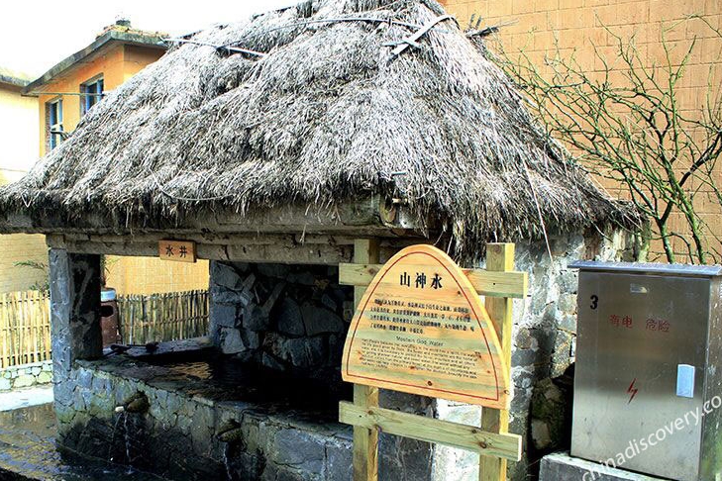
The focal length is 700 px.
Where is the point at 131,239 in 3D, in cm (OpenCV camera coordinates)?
(-200, -1, 608)

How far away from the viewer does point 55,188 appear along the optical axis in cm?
602

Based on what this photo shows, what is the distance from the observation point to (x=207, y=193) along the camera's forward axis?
15.0ft

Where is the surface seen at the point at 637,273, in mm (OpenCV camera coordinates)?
(1690, 203, 4284)

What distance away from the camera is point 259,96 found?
209 inches

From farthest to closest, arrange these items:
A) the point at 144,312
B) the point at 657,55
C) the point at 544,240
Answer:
the point at 144,312 → the point at 657,55 → the point at 544,240

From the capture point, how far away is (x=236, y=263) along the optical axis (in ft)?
27.1

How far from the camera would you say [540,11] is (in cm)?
647

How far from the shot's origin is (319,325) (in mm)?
7229

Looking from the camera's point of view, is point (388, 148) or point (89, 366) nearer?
point (388, 148)

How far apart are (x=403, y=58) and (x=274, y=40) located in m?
1.82

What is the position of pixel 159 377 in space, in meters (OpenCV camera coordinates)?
(-1.86, 1.27, 6.47)

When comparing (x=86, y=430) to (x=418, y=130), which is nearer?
(x=418, y=130)

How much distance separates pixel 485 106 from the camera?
16.3 feet

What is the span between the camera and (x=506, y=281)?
3395 mm

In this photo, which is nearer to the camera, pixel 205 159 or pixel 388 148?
pixel 388 148

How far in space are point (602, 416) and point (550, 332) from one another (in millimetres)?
807

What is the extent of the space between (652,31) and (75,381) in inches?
248

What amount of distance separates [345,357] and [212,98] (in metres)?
3.08

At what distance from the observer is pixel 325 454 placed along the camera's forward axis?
4.83 m

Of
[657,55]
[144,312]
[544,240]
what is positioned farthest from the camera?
[144,312]

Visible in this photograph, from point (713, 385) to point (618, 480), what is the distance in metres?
0.79

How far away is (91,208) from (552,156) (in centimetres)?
354
